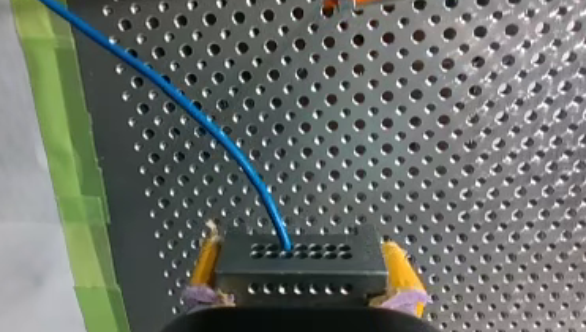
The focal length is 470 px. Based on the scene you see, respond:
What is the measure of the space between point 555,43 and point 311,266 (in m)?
0.287

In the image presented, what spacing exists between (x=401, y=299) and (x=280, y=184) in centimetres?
26.3

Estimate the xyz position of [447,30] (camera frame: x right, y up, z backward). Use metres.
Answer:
(0.104, 0.091, -0.324)

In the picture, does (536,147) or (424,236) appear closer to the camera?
(536,147)

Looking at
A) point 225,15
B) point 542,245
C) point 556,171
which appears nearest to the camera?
point 225,15

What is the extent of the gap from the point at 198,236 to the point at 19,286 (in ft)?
0.610

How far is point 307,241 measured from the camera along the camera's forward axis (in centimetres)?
12.3

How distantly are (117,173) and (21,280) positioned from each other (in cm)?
15.8

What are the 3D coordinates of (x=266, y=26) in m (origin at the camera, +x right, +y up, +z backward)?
(-0.018, 0.095, -0.329)

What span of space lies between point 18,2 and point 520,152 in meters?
0.373

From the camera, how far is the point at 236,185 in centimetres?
37.8

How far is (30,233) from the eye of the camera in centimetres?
41.5

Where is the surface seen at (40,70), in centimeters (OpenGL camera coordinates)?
(-18.5, 7.0, -35.5)

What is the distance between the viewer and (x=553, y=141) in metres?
0.348

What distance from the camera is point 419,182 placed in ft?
1.198

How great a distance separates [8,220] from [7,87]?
12.0 cm

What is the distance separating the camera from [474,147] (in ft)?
1.155

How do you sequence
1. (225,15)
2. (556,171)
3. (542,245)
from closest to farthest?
1. (225,15)
2. (556,171)
3. (542,245)

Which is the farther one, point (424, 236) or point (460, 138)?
point (424, 236)

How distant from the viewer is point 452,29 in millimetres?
323

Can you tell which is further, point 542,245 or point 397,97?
point 542,245

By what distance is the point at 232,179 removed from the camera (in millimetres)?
380

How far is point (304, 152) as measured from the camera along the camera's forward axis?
367 mm
